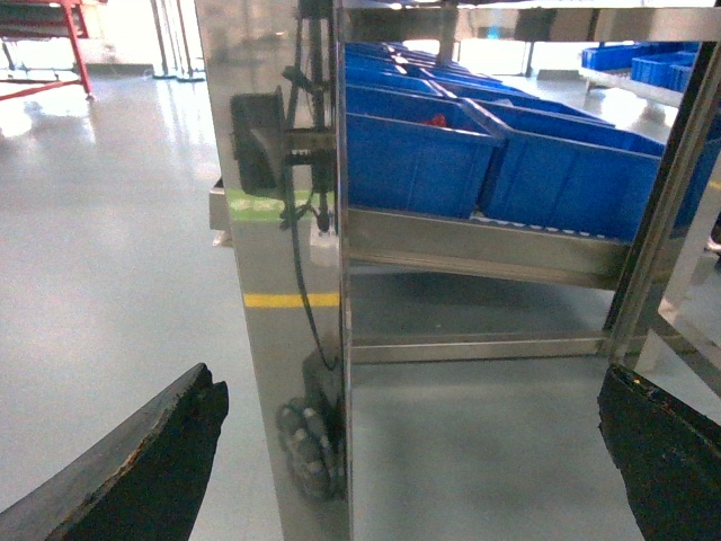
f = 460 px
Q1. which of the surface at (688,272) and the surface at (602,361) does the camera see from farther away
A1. the surface at (602,361)

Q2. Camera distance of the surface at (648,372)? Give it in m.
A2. roughly 0.930m

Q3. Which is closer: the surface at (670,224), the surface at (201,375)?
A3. the surface at (201,375)

